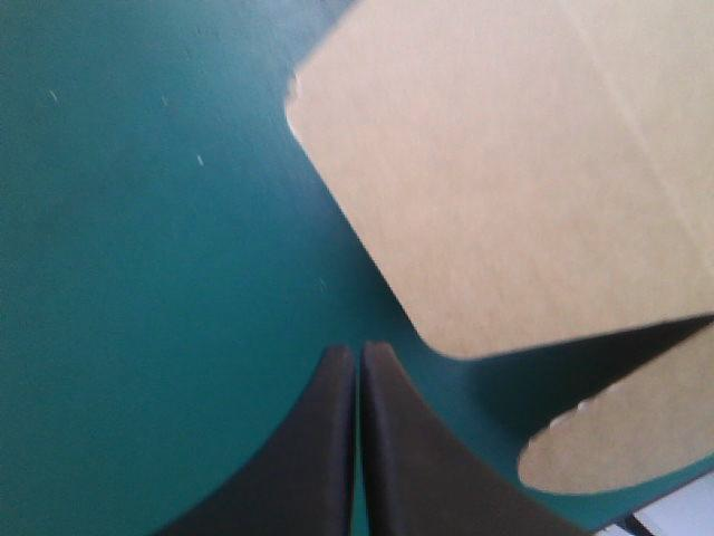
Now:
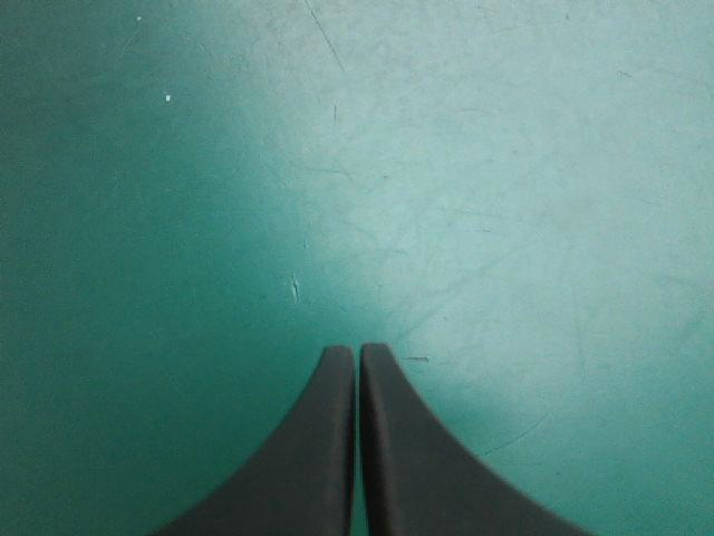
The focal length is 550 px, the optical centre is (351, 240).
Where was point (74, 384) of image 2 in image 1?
[173, 384]
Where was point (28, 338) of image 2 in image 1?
[133, 357]
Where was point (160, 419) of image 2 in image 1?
[238, 399]
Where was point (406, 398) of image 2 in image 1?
on the gripper
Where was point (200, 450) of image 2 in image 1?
[271, 416]
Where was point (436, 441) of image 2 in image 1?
on the gripper
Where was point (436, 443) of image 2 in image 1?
on the gripper
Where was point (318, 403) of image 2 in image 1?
on the gripper
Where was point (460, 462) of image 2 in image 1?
on the gripper
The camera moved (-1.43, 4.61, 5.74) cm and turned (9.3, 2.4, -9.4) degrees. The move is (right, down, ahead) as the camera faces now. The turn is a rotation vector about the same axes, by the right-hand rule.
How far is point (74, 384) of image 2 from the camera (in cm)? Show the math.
Match in image 1: (173, 384)
Lens distortion: small
Without the rotation = (173, 384) rotated by (-9.3, -2.4, 9.4) degrees = (106, 451)
Disparity in y = 451 - 384 = 67 px
Pixels from centre = 451 - 240 = 211 px
Depth = (focal length * move down - pixels from centre * move ahead) / disparity = (550 * 4.61 - 211 * 5.74) / 67 = (2535.5 - 1211.14) / 67 = 1324.36 / 67 = 19.8 cm
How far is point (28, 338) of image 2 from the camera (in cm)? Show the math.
Match in image 1: (133, 357)
Lens distortion: small
Without the rotation = (133, 357) rotated by (-9.3, -2.4, 9.4) degrees = (71, 415)
Disparity in y = 415 - 338 = 77 px
Pixels from centre = 415 - 240 = 175 px
Depth = (focal length * move down - pixels from centre * move ahead) / disparity = (550 * 4.61 - 175 * 5.74) / 77 = (2535.5 - 1004.5) / 77 = 1531 / 77 = 19.9 cm
